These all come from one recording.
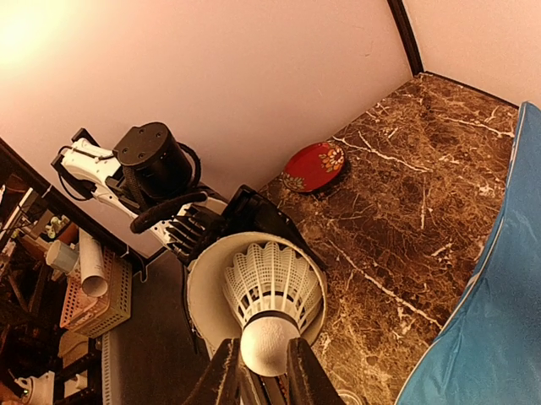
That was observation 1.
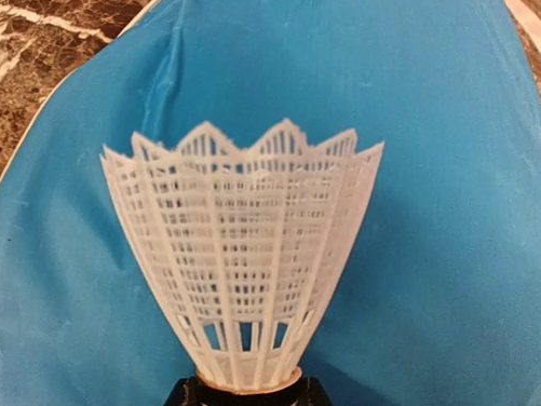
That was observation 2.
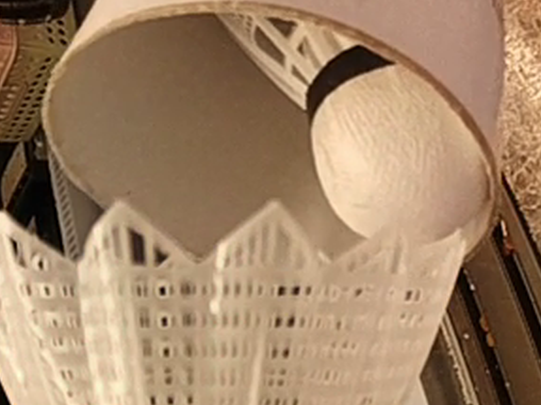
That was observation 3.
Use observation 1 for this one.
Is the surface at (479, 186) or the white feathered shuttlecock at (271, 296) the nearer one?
The white feathered shuttlecock at (271, 296).

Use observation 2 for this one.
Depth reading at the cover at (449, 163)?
12.3 cm.

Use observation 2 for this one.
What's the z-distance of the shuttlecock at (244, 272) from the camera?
6.6 cm.

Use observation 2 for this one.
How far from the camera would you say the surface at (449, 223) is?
11.5 cm.

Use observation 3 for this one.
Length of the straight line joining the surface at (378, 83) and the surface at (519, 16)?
25.0 cm.

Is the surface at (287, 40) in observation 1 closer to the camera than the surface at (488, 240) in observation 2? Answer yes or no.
No.

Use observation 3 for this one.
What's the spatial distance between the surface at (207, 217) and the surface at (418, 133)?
4.9 cm.

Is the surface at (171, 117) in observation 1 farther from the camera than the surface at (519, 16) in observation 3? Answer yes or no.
Yes.

